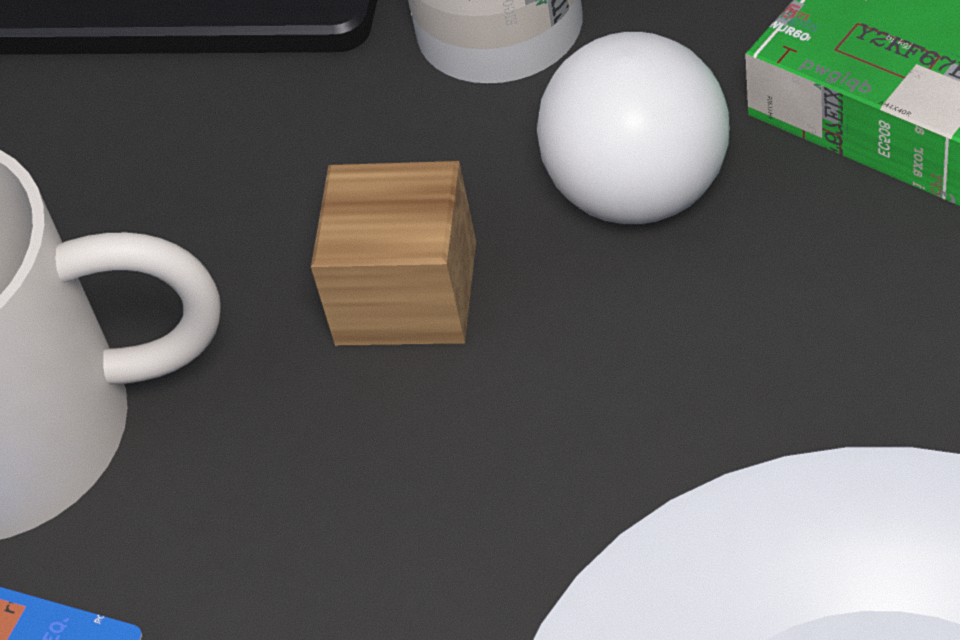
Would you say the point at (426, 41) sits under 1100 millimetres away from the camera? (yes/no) yes
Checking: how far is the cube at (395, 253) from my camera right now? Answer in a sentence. The depth is 569 millimetres.
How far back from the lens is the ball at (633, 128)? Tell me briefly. Roughly 573 millimetres from the viewpoint.
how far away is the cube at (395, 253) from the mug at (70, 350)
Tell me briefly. Estimated: 91 millimetres.
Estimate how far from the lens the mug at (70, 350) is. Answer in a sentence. The depth is 553 millimetres.
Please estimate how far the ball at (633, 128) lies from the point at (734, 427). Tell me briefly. approx 86 millimetres
